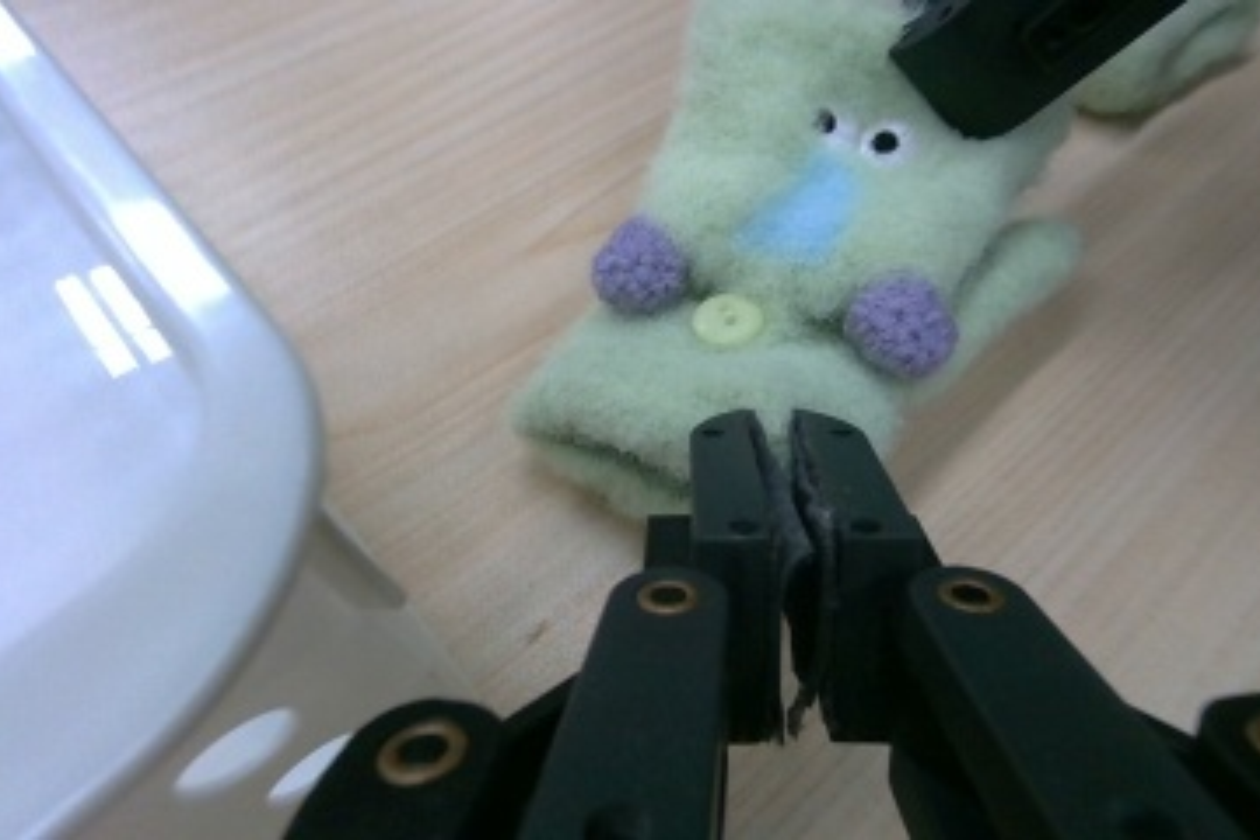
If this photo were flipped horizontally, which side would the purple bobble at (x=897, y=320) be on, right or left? left
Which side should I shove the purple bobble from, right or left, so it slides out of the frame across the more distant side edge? right
